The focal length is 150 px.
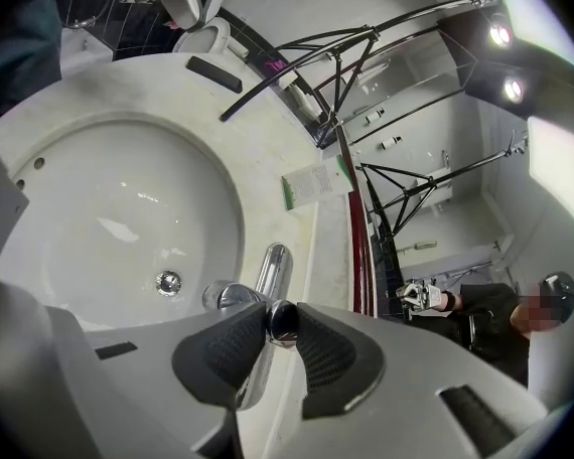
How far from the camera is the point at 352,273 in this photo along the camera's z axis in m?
0.254

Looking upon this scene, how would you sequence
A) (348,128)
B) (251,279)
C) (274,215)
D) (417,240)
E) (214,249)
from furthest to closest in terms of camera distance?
(417,240) > (348,128) > (274,215) > (214,249) > (251,279)

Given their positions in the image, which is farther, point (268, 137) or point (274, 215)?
point (268, 137)

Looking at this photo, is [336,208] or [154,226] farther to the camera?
[336,208]

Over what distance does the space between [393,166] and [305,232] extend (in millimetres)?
1260

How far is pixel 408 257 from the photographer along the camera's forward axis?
133.3 cm

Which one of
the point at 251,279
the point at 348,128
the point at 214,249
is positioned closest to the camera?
the point at 251,279

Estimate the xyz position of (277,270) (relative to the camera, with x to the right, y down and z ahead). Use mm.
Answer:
(-16, 71, 257)

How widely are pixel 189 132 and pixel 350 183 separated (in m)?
0.311

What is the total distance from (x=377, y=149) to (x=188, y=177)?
1341 mm

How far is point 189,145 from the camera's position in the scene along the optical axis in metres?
0.210

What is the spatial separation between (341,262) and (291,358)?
199 millimetres

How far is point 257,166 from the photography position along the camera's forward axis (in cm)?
30.2

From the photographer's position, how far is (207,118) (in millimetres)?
232

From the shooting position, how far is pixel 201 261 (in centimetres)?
26.5

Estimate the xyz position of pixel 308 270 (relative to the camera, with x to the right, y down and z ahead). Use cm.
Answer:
(4.7, 8.8, 32.2)

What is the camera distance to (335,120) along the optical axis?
57.4cm

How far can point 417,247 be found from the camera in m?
1.300

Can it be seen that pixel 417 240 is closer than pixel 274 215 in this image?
No

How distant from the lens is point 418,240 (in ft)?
4.325

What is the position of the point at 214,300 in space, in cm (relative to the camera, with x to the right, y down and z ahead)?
(-5.2, 5.2, 9.8)

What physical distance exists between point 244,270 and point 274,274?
56 mm

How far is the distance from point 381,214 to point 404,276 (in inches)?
29.69
